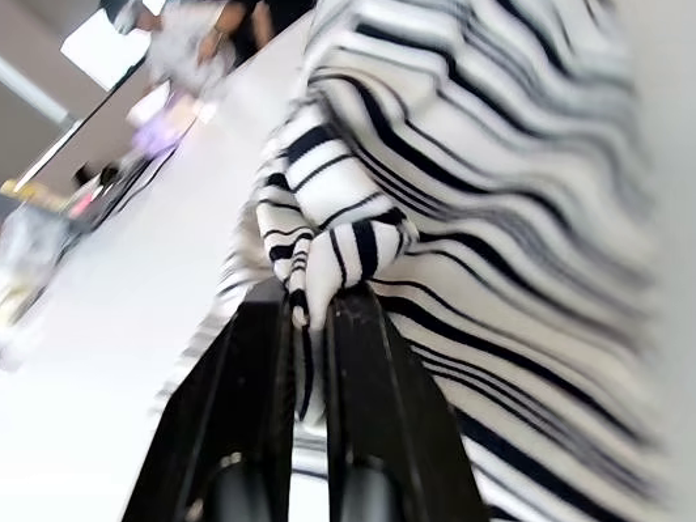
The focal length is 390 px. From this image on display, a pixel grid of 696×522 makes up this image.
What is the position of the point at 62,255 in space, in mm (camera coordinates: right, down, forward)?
(-612, -11, 811)

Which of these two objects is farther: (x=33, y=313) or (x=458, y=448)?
(x=33, y=313)

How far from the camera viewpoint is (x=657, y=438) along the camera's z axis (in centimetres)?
9.9

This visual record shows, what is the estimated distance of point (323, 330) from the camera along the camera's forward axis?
78 millimetres

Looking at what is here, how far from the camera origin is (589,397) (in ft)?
0.36

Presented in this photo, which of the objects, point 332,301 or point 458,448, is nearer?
point 458,448

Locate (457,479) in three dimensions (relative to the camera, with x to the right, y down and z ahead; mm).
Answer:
(15, 30, 54)

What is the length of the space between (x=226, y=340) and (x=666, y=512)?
10.6 centimetres

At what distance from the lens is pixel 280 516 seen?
0.06 metres

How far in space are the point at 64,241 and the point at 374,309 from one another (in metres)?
0.96

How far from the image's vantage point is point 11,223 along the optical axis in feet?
2.56

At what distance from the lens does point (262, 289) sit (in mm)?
80

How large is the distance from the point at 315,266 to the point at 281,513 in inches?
1.72

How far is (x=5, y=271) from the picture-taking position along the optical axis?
0.72 metres

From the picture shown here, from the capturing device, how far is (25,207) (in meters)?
0.76

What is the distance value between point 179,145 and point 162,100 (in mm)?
98

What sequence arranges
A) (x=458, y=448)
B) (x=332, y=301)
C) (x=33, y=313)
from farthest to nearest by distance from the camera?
(x=33, y=313) → (x=332, y=301) → (x=458, y=448)

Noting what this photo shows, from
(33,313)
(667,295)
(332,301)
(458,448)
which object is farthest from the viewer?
(33,313)

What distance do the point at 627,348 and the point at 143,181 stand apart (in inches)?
34.80

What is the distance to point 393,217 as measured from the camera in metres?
0.09

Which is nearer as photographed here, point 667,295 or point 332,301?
point 332,301

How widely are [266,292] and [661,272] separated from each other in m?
0.12

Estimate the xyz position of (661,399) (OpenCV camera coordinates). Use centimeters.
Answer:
(7.9, 3.5, 10.5)
